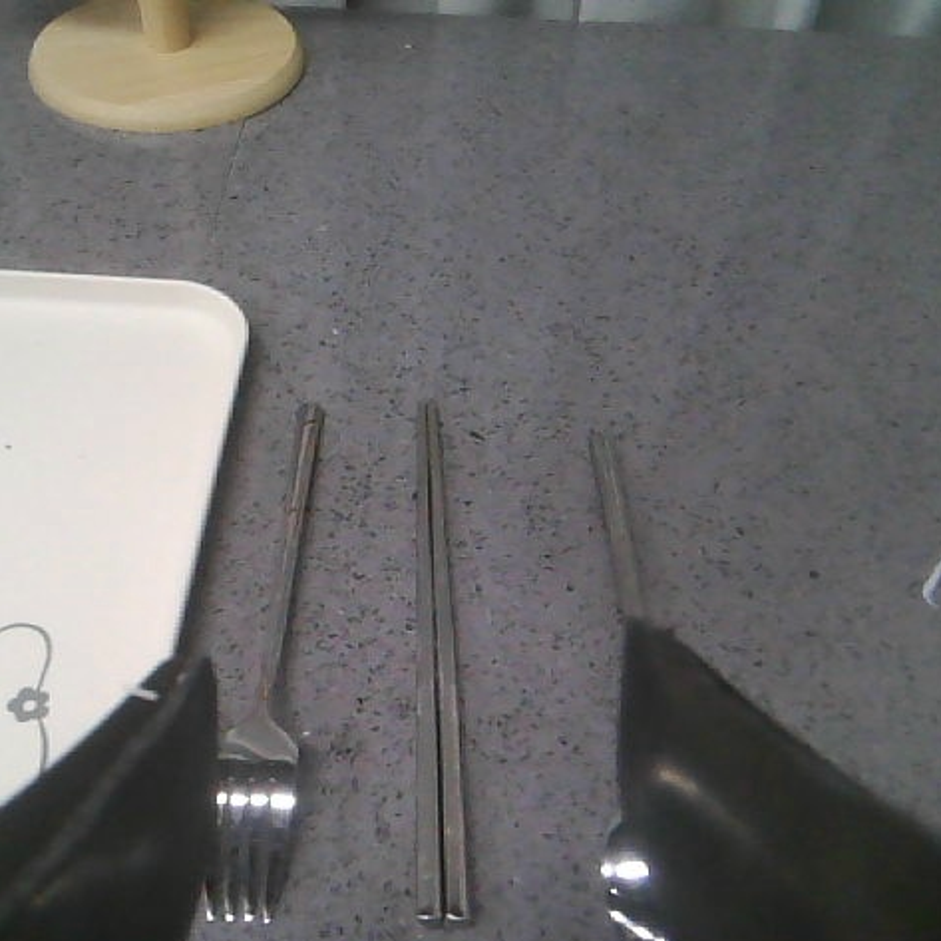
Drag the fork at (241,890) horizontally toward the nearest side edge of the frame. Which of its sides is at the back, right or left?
right
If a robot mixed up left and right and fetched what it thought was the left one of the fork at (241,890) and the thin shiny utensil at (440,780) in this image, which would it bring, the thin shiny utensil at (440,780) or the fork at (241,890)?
the thin shiny utensil
